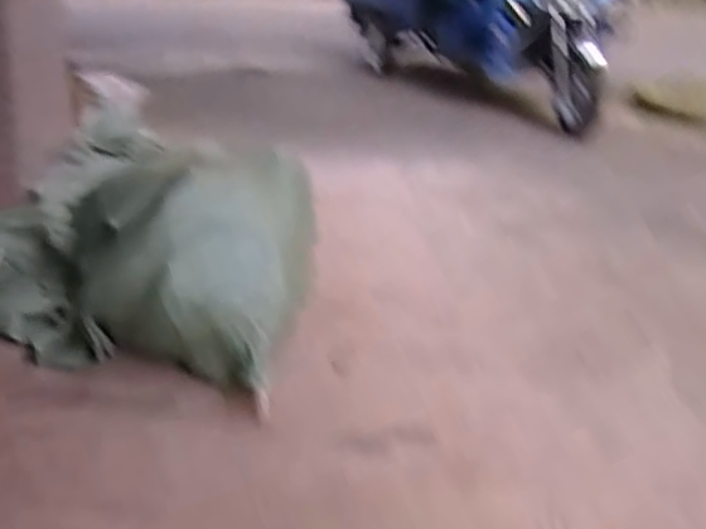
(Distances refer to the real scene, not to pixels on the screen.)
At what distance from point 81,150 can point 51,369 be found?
1.285 meters

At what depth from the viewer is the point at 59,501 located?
1.112 metres

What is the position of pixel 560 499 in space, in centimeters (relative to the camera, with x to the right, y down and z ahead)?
(36.1, 41.1, 132.1)

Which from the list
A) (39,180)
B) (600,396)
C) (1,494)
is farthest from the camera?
(39,180)

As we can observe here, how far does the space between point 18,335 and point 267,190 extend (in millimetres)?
633

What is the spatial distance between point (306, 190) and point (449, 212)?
824mm

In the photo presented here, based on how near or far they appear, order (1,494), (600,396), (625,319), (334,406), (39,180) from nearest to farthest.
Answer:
1. (1,494)
2. (334,406)
3. (600,396)
4. (625,319)
5. (39,180)

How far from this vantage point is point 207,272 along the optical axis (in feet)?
4.556

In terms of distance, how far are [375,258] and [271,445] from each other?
2.782 feet

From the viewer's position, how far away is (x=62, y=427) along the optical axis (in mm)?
1254

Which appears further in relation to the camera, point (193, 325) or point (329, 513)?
point (193, 325)

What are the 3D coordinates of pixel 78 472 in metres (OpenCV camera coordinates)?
(-0.460, 0.349, 1.172)

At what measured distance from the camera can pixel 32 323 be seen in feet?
4.982

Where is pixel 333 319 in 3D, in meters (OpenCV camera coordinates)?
(-0.048, 0.128, 1.682)

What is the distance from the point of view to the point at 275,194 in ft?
5.167

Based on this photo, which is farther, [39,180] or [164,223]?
[39,180]

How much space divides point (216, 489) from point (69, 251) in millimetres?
757

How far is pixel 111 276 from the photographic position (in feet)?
4.575

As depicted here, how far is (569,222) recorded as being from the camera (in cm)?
236.3

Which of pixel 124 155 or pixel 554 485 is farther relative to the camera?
pixel 124 155

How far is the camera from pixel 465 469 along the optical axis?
1.369m

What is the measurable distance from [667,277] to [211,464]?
1.459 meters

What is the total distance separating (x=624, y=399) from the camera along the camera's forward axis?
1630 millimetres
